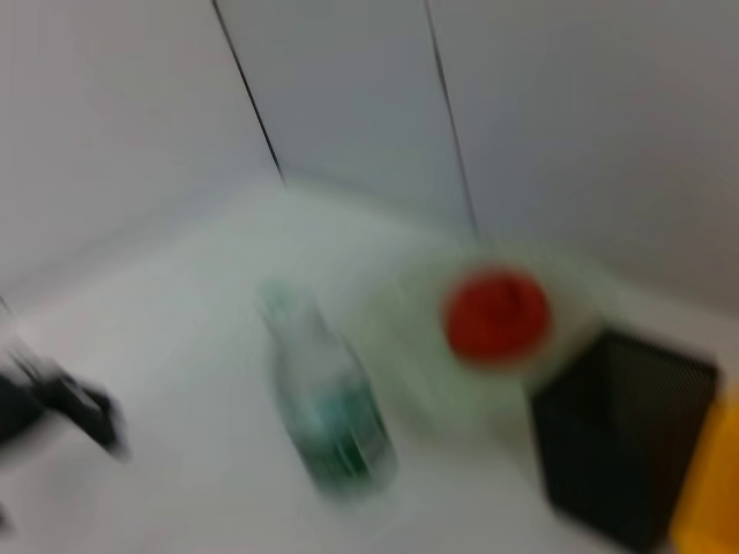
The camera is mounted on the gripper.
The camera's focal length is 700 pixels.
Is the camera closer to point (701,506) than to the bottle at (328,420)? Yes.
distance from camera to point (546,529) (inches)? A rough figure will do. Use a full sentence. Seen from the camera, point (546,529) lies at a depth of 17 in.
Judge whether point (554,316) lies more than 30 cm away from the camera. Yes.
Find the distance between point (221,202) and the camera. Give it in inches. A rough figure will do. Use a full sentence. Point (221,202) sits 38 in from the camera.
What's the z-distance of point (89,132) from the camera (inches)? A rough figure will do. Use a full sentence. In camera coordinates, point (89,132) has a depth of 34 in.
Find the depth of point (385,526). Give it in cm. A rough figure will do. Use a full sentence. The camera sees point (385,526) at a depth of 45 cm.
